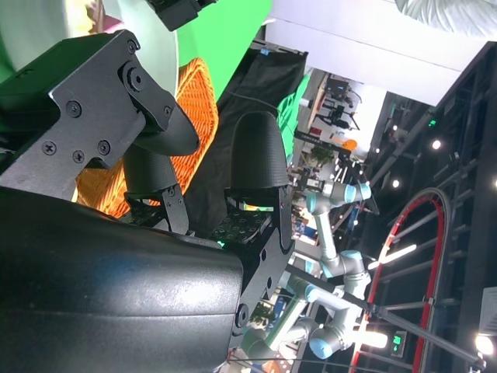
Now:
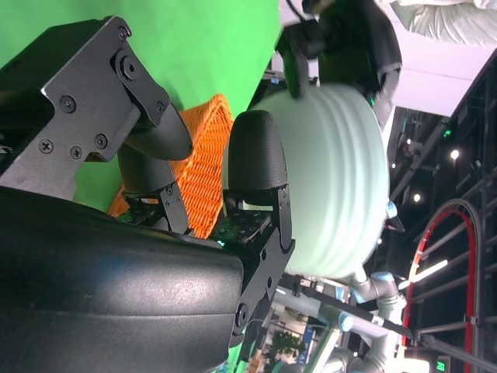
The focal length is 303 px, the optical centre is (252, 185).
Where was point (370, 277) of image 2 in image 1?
[340, 254]
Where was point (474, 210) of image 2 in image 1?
[447, 199]
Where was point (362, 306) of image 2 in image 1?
[331, 281]
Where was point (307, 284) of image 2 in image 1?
hidden
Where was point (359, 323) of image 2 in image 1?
[324, 296]
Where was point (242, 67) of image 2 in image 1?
[228, 33]
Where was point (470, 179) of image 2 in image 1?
[447, 170]
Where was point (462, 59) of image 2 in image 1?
[454, 49]
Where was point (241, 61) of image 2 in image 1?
[227, 26]
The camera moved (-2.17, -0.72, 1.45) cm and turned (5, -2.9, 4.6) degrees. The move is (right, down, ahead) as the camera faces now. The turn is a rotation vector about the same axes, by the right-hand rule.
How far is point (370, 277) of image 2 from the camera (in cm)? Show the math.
In image 1: (340, 254)
Lens distortion: small
Without the rotation = (340, 254) rotated by (-5, 2.9, -4.6) degrees = (366, 276)
Parallax in x = 366 - 370 = -4 px, too small to triangulate
Depth ≈ 162.8 cm
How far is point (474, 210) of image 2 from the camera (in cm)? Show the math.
In image 1: (447, 199)
Lens distortion: small
Without the rotation = (447, 199) rotated by (-5, 2.9, -4.6) degrees = (472, 210)
Parallax in x = 472 - 474 = -2 px, too small to triangulate
Depth ≈ 425.9 cm
